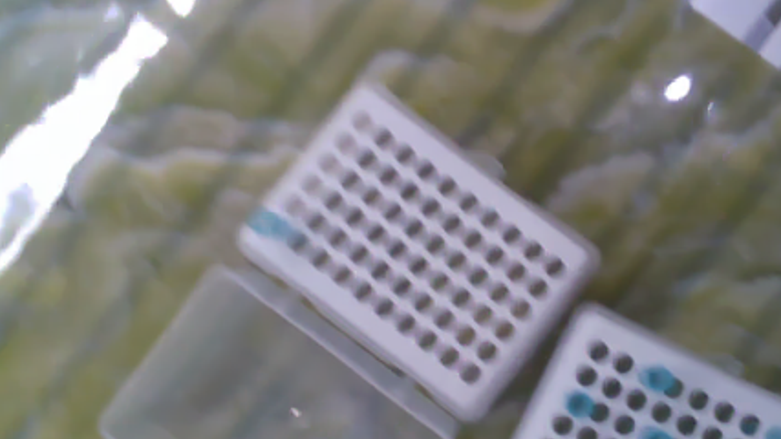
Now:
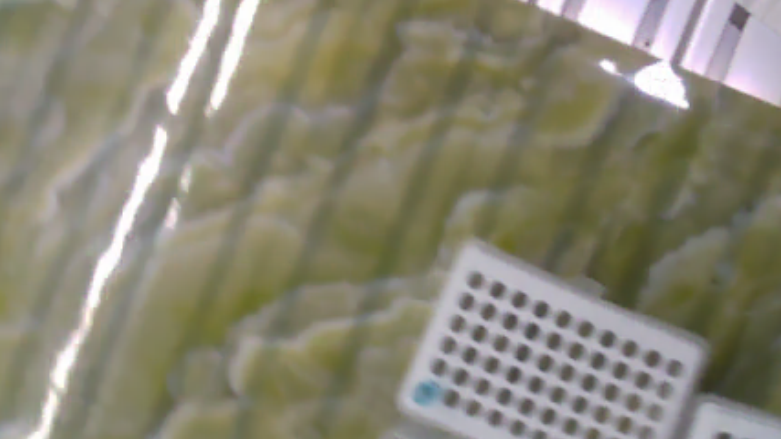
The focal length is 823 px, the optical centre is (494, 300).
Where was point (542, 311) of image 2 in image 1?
[426, 173]
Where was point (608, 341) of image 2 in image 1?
[490, 221]
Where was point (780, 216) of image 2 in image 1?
[713, 156]
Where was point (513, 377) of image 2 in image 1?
[374, 236]
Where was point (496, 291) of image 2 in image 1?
[381, 139]
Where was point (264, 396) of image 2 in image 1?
[102, 214]
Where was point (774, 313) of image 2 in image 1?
[683, 258]
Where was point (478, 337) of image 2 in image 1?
[348, 184]
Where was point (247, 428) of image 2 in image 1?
[78, 249]
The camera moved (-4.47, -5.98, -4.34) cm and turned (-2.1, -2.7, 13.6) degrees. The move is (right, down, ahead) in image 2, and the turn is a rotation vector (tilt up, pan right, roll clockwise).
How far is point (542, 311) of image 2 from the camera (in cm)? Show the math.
Match in image 1: (426, 173)
Lens distortion: small
With the camera's turn undone = (426, 173) rotated by (2.1, 2.7, -13.6) degrees = (433, 158)
Shift in y = 158 - 311 = -153 px
Pixels from centre = 158 - 300 = -142 px
Depth = (focal length * move down - pixels from centre * move ahead) / shift = (823 * (-5.98) - (-142) * (-4.34)) / (-153) = (-4921.54 - 616.28) / (-153) = -5537.82 / (-153) = 36.2 cm
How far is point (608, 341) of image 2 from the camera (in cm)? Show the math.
Match in image 1: (490, 221)
Lens distortion: small
With the camera's turn undone = (490, 221) rotated by (2.1, 2.7, -13.6) degrees = (506, 189)
Shift in y = 189 - 341 = -152 px
Pixels from centre = 189 - 300 = -111 px
Depth = (focal length * move down - pixels from centre * move ahead) / shift = (823 * (-5.98) - (-111) * (-4.34)) / (-152) = (-4921.54 - 481.74) / (-152) = -5403.28 / (-152) = 35.5 cm
